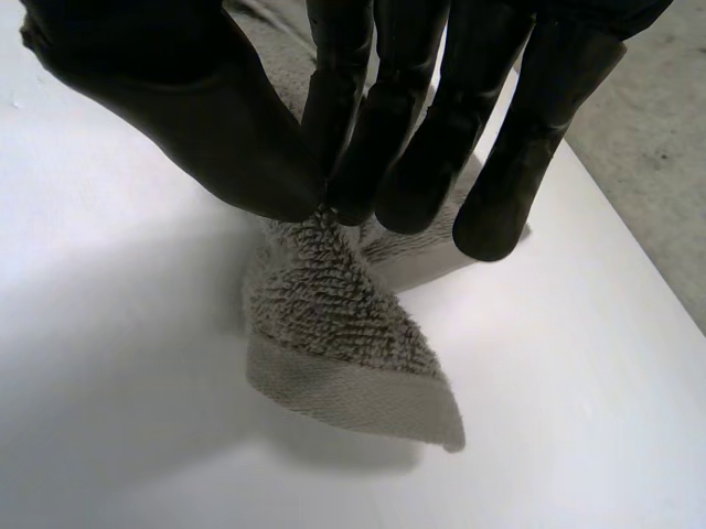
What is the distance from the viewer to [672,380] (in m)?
0.401

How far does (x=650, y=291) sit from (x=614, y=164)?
0.179m

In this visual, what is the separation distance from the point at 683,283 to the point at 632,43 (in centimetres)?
30.4

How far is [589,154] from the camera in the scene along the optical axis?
0.586 metres

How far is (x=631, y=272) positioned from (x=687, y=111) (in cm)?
20.6

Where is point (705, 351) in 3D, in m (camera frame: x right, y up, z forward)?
(0.412, -0.104, 0.498)

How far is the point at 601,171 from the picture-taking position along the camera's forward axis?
1.895 feet

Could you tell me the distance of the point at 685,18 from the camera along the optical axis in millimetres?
496

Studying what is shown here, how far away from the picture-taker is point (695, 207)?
0.512 metres

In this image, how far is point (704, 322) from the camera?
1.707 ft

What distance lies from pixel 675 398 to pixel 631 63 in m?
0.406

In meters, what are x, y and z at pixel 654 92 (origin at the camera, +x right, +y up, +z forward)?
(0.373, 0.206, 0.525)

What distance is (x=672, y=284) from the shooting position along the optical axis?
0.538m

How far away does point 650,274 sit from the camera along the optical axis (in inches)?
20.43

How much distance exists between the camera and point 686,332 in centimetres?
49.3

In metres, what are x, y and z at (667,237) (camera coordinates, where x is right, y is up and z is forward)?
(0.397, 0.029, 0.536)
